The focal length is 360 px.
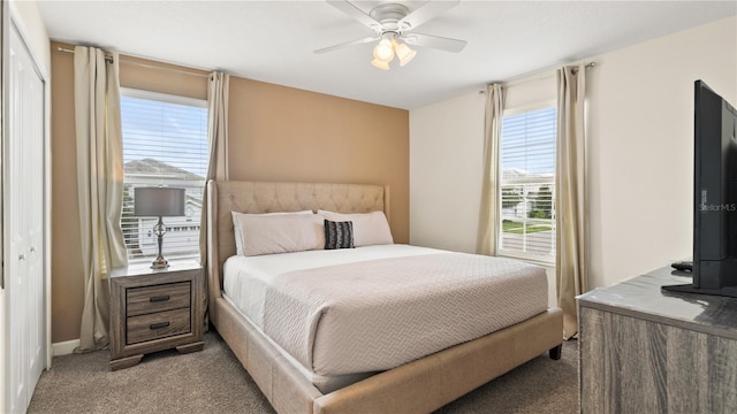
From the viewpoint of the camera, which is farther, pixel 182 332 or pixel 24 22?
pixel 182 332

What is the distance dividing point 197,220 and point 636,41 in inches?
164

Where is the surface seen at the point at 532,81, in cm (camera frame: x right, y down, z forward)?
(168, -129, 365)

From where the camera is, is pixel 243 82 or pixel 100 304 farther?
pixel 243 82

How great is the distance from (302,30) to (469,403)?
2.79 m

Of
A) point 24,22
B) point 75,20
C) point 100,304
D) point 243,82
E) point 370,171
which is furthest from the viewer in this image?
point 370,171

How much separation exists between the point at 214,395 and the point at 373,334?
1.27 m

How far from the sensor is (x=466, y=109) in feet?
14.0

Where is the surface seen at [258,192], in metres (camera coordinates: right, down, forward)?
(-1.13, -0.15, 3.65)

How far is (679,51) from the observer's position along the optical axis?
2.70 metres

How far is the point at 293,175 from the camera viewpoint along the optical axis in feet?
13.2

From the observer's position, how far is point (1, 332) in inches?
61.1

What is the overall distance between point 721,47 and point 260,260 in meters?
3.74

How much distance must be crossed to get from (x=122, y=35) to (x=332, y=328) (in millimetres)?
2769

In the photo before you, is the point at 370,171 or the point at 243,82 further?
the point at 370,171

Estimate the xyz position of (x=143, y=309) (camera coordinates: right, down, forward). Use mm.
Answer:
(-1723, 789, 2732)

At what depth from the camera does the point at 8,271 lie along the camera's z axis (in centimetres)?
163

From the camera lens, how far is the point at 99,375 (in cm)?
253

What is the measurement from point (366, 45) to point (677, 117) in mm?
2466

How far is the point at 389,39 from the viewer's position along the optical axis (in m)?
2.42

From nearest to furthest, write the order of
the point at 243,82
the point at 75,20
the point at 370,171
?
the point at 75,20, the point at 243,82, the point at 370,171

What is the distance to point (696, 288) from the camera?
114 cm

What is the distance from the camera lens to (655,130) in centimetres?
283
